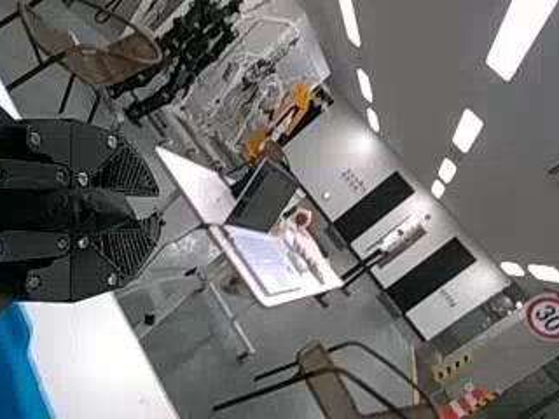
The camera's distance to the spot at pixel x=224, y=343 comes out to 2.13 m.
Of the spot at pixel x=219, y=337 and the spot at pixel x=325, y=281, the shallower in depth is the spot at pixel x=325, y=281.
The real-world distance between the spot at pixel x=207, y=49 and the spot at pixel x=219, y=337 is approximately 2.38 m.
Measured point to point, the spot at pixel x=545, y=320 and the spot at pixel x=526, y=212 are 1.86 m apart.
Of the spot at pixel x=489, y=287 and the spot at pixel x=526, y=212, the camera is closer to the spot at pixel x=526, y=212.
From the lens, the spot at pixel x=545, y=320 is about 3.97 m away.
